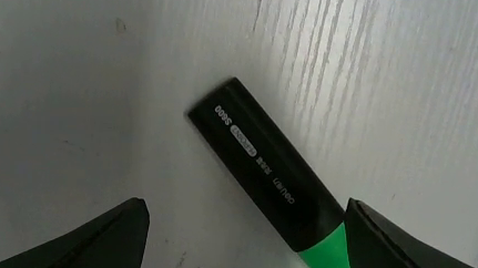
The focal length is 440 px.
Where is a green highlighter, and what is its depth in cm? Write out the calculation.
Location: (264, 162)
Endpoints: (261, 209), (311, 169)
Size in the image = √((311 − 261)² + (209 − 169)²) = 64 px
Real size ≈ 2.6 cm
Distance from the camera = focal length × real size / size in the image = 440 × 2.6 / 64 = 17.9 cm
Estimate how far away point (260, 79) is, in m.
0.174
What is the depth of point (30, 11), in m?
0.159
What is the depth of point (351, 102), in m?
0.180
